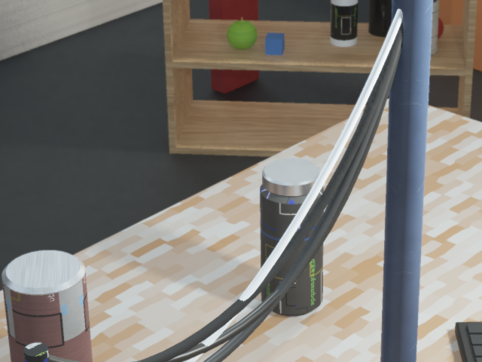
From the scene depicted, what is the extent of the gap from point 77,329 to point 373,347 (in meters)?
0.282

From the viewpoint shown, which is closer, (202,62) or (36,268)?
(36,268)

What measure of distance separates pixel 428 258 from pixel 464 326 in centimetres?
15.5

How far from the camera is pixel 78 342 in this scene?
1248 millimetres

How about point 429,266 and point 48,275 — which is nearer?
point 48,275

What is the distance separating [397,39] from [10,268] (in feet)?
1.522

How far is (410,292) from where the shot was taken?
1036 mm

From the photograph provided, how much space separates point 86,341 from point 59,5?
2649 millimetres

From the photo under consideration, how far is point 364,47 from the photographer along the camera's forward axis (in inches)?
123.75

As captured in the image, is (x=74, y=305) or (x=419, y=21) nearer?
(x=419, y=21)

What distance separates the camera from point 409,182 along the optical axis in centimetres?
99.3

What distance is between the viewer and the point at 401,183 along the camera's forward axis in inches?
39.15

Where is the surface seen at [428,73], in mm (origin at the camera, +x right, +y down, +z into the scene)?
(129, -74, 963)

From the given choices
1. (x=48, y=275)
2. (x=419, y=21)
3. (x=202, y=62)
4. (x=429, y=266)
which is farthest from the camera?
(x=202, y=62)

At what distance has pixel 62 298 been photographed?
3.993 ft

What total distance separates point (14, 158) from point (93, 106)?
0.326 metres

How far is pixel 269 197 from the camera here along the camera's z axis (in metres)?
1.312

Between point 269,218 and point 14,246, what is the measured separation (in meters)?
1.580

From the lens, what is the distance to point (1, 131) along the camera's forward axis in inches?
130.58

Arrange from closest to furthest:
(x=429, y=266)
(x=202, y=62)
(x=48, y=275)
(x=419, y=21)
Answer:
1. (x=419, y=21)
2. (x=48, y=275)
3. (x=429, y=266)
4. (x=202, y=62)

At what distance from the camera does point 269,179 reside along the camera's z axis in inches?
51.49

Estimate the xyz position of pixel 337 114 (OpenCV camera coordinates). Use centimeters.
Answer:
(23.1, -15.9, 333.4)

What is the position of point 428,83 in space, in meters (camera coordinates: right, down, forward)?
(0.130, -0.068, 0.967)
